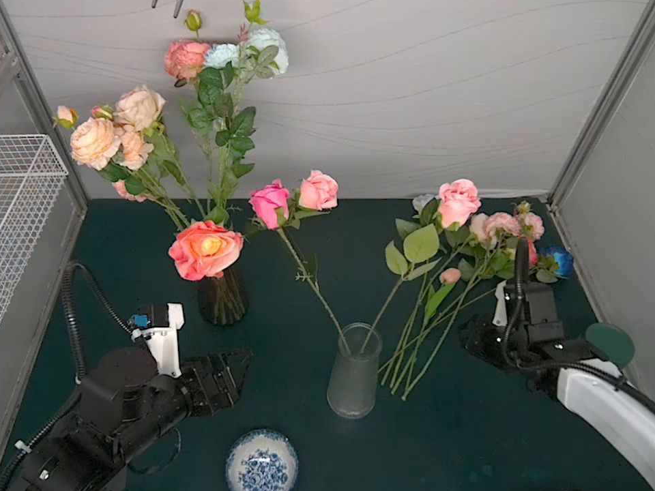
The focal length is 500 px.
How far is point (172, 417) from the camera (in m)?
0.58
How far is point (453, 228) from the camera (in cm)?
64.4
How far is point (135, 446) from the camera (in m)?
0.56
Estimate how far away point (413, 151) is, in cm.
122.5
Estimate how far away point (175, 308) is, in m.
0.62
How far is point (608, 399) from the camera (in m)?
0.54
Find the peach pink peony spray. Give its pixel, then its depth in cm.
(121, 138), 72.1 cm
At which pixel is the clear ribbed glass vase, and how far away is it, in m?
(353, 377), 0.856 m
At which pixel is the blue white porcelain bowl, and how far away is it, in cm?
(262, 467), 82.8 cm
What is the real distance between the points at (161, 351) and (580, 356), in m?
0.51
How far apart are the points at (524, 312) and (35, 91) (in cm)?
99.8
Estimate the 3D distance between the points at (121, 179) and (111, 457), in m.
0.42
